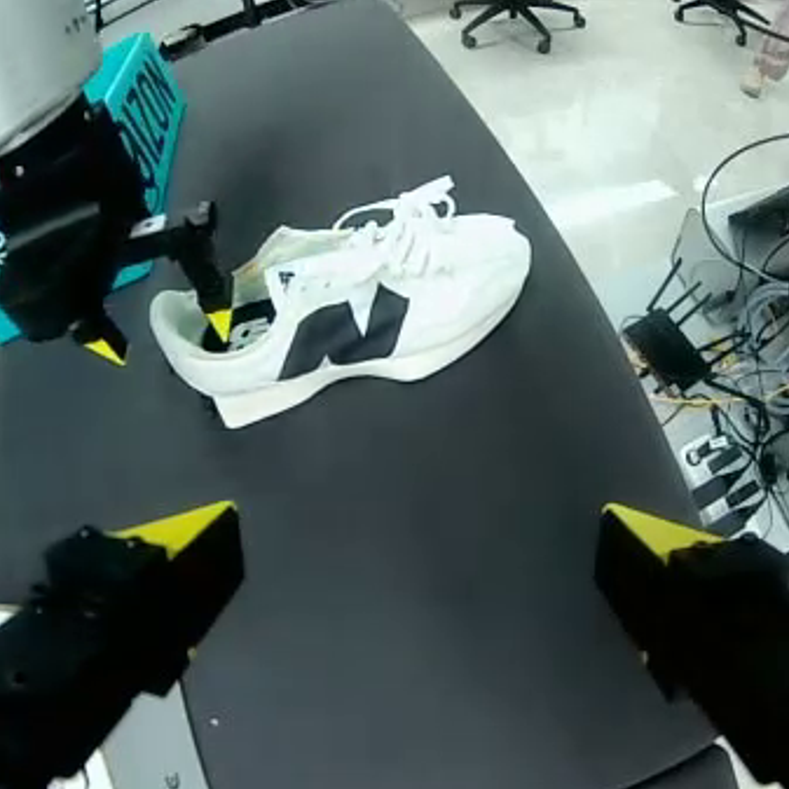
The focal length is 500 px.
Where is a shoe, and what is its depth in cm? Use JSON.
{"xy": [359, 298], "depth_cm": 33.0}
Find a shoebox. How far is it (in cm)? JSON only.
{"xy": [134, 83], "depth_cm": 51.4}
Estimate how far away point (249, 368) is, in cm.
32.7
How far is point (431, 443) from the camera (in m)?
0.356
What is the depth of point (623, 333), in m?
1.070
